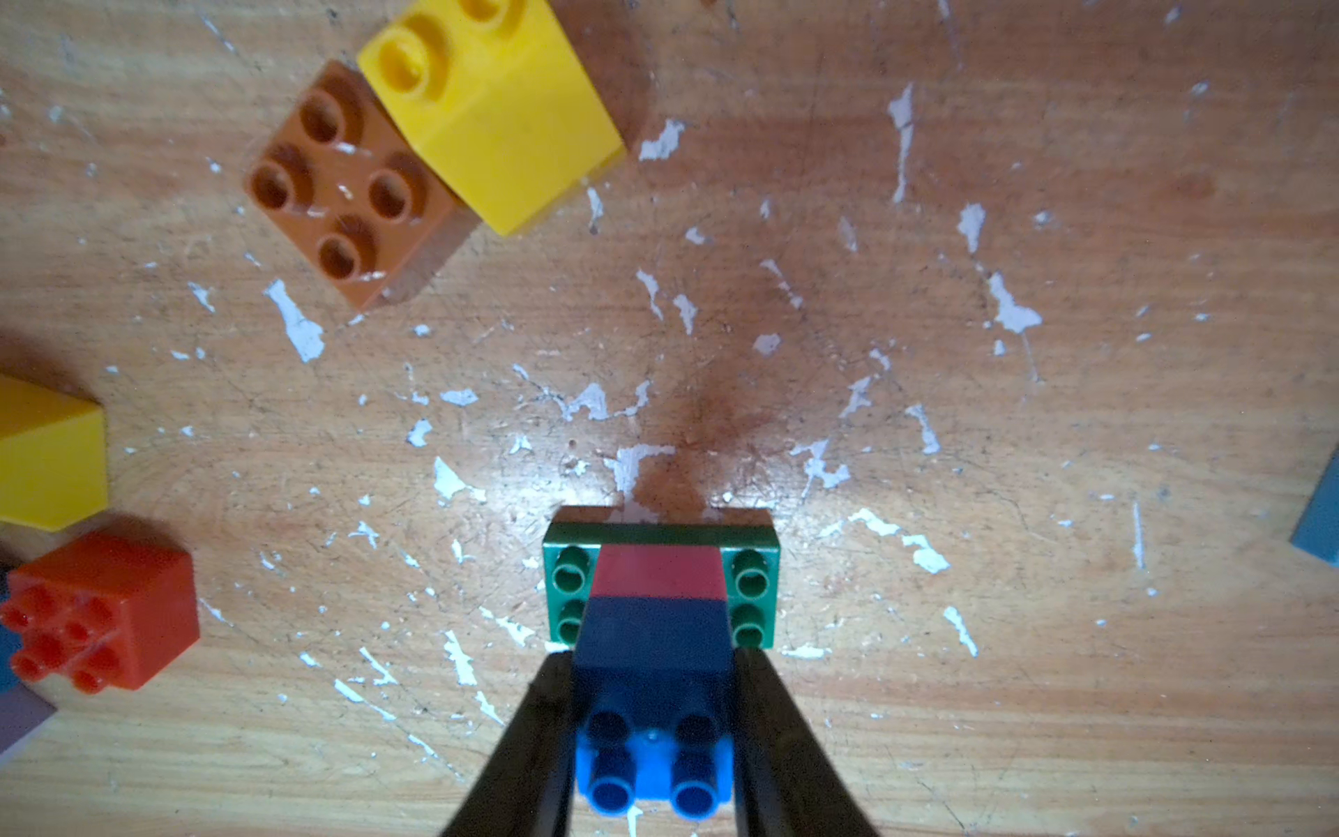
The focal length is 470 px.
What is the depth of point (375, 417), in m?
0.12
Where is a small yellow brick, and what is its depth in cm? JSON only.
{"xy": [493, 108], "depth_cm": 7.9}
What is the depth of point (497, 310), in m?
0.11
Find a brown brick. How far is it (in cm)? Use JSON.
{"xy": [340, 187], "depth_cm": 8.8}
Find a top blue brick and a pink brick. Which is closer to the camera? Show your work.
Top blue brick: at (655, 752), depth: about 8.2 cm
Pink brick: at (658, 572), depth: about 11.0 cm
Comparison: 8.2 < 11.0
Answer: top blue brick
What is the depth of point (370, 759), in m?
0.17
